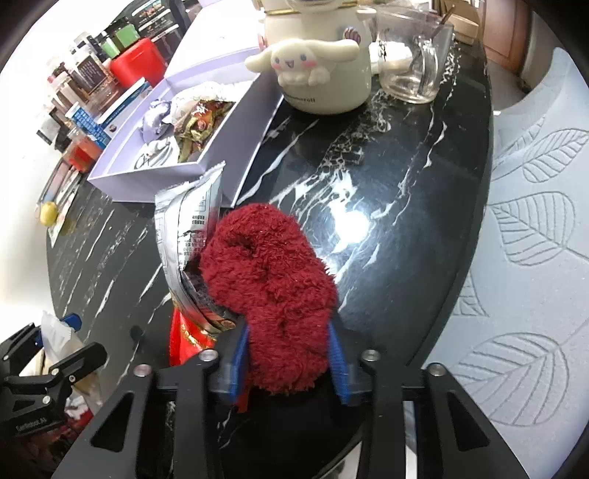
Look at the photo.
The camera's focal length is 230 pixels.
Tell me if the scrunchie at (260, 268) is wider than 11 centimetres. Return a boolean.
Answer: False
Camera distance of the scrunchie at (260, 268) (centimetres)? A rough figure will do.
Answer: Approximately 11 centimetres.
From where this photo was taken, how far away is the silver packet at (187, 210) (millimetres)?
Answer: Approximately 125 millimetres.
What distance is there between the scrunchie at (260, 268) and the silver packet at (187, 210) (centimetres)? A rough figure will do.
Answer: Approximately 6 centimetres.
